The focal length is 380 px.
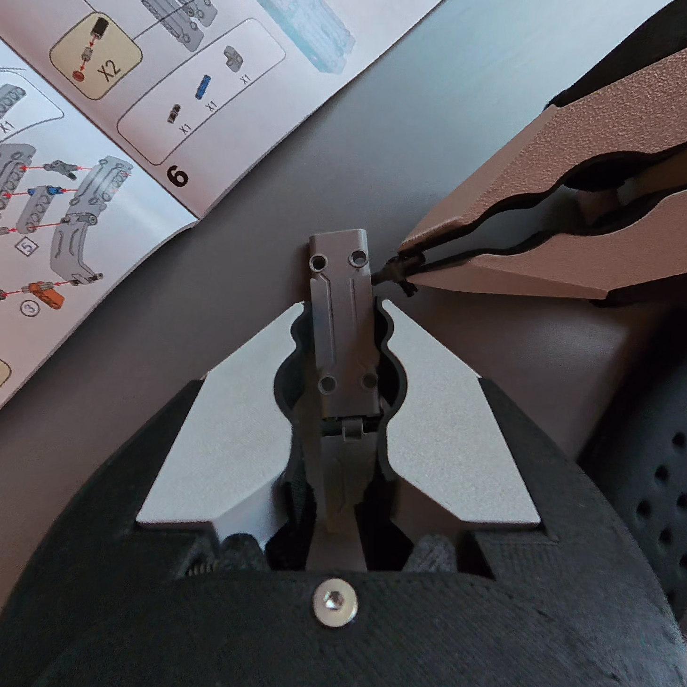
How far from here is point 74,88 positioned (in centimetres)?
12.7

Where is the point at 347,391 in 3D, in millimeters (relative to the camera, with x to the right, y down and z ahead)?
(2, 18, 144)

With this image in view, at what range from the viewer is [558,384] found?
0.658 ft

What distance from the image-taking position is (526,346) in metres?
0.194

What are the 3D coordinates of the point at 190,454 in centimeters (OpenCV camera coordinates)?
(-3.0, 2.2, 7.6)

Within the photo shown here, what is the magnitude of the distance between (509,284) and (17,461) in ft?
0.565

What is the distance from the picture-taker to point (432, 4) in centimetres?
17.7

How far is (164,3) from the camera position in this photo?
13.3 cm

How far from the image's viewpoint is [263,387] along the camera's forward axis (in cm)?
9.2

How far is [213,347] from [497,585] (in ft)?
0.394

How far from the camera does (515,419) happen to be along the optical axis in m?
0.083

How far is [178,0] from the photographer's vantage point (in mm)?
135

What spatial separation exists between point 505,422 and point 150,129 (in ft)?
0.480

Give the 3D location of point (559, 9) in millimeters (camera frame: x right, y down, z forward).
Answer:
(118, -182, 204)

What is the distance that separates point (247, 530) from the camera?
2.68 inches
